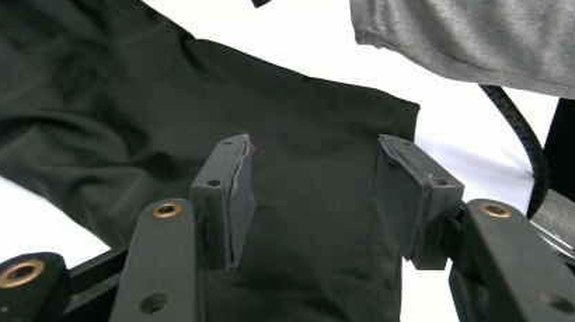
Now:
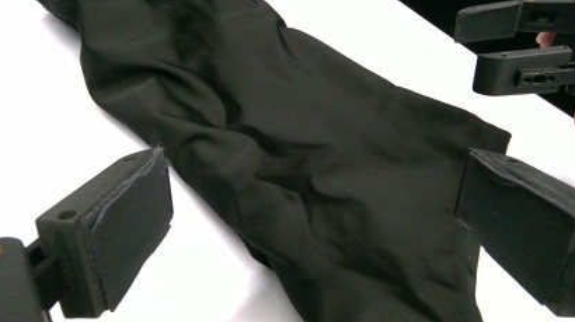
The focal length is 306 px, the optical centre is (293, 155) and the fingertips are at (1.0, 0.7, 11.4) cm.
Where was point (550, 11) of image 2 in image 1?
out of view
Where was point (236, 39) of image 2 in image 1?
[137, 64]
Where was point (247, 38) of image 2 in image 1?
[150, 60]
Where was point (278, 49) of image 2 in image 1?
[184, 65]
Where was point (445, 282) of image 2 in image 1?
[356, 273]
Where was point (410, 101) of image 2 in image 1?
[324, 90]
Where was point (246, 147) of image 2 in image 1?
[135, 181]
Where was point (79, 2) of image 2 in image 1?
out of view
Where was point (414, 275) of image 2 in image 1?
[324, 272]
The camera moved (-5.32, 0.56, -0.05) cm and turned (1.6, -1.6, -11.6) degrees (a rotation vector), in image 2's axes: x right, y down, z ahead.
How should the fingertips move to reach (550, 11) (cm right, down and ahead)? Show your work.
Match in image 1: out of view, so can't triangulate
Depth ≈ 20.4 cm
Right of the camera ≈ 17.4 cm
Down from the camera ≈ -9.7 cm
From the fingertips = (right, down, depth) − fingertips = (17.4, -9.7, 20.4) − (1.0, 0.7, 11.4) = (16.4, -10.4, 9.0) cm
Between the fingers? no
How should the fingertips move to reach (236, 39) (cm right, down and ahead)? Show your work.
Match in image 1: (137, 64)
Lens distortion: small
Corrected for the turn = (137, 64) rotated by (-1.6, 1.6, 11.6) degrees = (169, 46)
Disparity in x = 169 − 236 = -67 px
Pixels from centre = 169 − 293 = -124 px
Depth = (focal length × move right − pixels from centre × move ahead) / disparity = (306 × (-5.32) − (-124) × (-0.05)) / (-67) = (-1627.92 − 6.2) / (-67) = -1634.12 / (-67) = 24.4 cm
Right of the camera = (x − centre x) × depth / focal length = (236 − 293) × 24.4 / 306 = -4.5 cm
Down from the camera = (y − centre y) × depth / focal length = (39 − 155) × 24.4 / 306 = -9.2 cm
From the fingertips = (right, down, depth) − fingertips = (-4.5, -9.2, 24.4) − (1.0, 0.7, 11.4) = (-5.5, -9.9, 13.0) cm
Between the fingers? no
